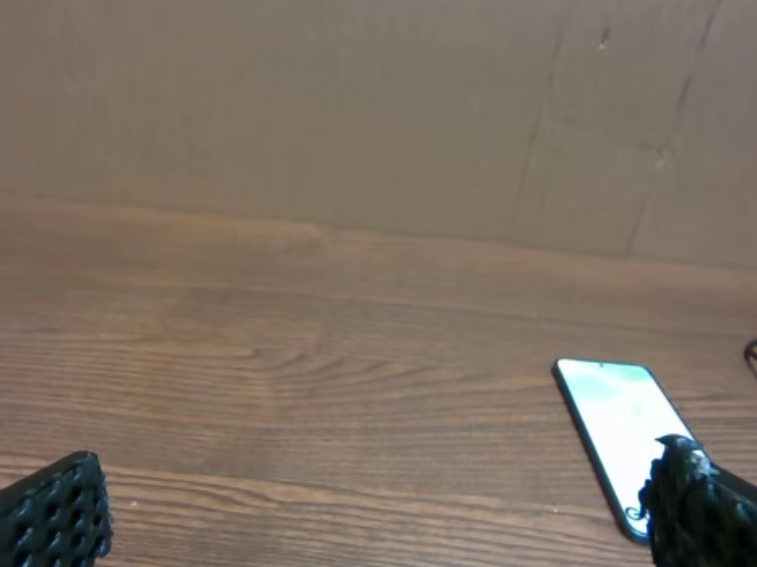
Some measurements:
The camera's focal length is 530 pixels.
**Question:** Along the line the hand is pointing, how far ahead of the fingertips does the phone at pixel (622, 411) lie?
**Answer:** 22.2 cm

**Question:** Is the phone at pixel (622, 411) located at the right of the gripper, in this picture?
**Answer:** yes

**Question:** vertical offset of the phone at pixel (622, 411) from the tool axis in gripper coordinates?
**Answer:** down 16.3 cm

